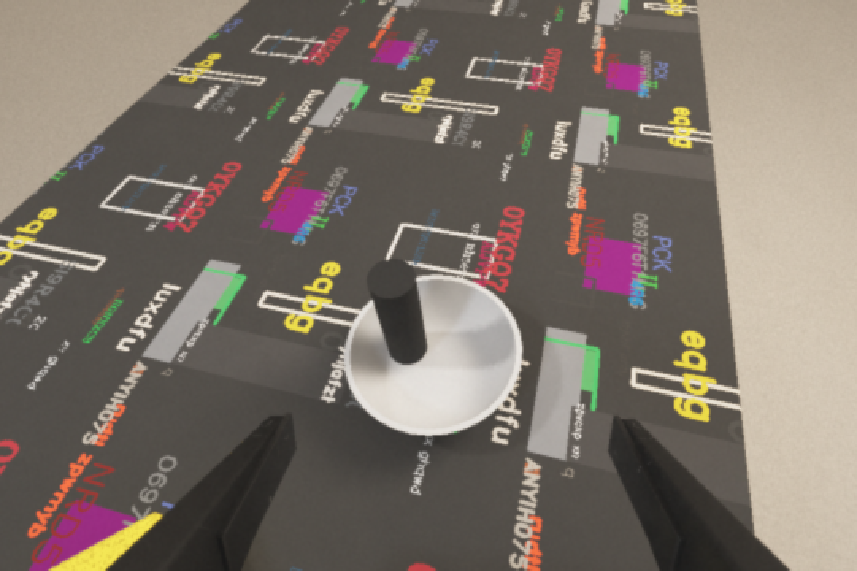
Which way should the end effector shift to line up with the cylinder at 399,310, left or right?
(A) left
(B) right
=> A
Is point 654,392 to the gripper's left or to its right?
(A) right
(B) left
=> A
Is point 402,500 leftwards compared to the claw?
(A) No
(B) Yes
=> B
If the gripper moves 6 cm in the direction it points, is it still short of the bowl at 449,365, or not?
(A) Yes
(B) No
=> A
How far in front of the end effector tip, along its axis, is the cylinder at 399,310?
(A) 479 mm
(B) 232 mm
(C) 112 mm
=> C
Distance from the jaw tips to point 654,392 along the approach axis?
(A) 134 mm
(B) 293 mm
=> A
